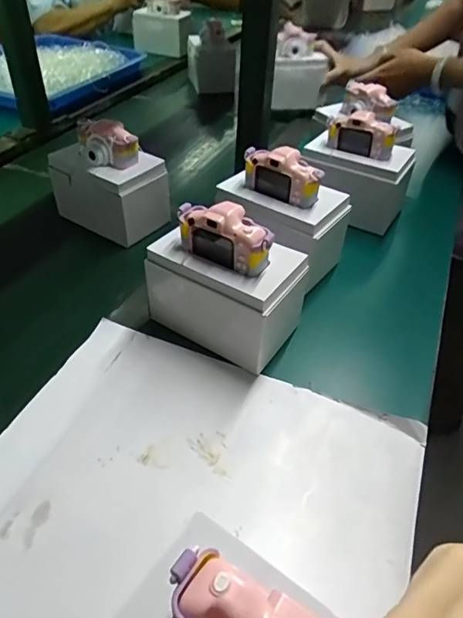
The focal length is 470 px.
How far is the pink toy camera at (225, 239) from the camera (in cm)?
45.4
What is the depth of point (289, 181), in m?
0.528
